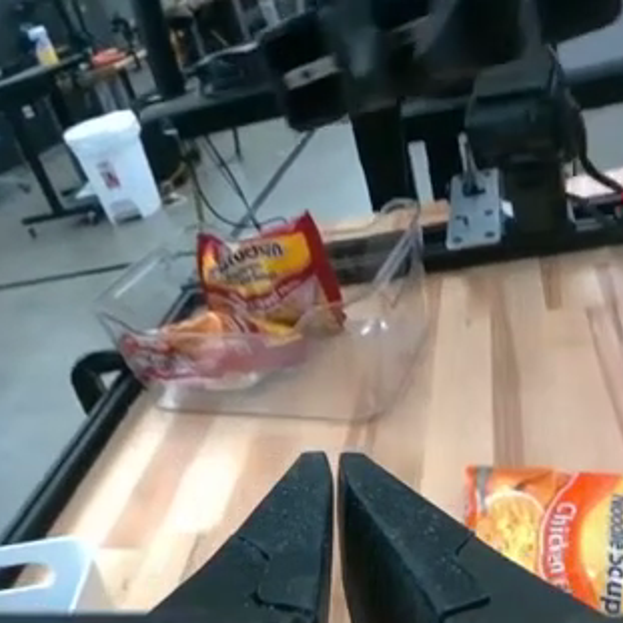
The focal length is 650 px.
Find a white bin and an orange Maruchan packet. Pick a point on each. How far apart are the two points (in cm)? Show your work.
White bin: at (105, 143), depth ≈ 399.3 cm
Orange Maruchan packet: at (271, 283), depth ≈ 54.1 cm
Offset in the image plane ≈ 167.3 cm
Depth offset = 399.3 - 54.1 = 345.2 cm
Straight-line distance = √(offset in the image plane² + depth offset²) = √(167.3² + 345.2²) = 383.6 cm
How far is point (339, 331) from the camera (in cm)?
45.6
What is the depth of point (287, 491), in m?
0.09
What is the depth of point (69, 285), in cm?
363.2
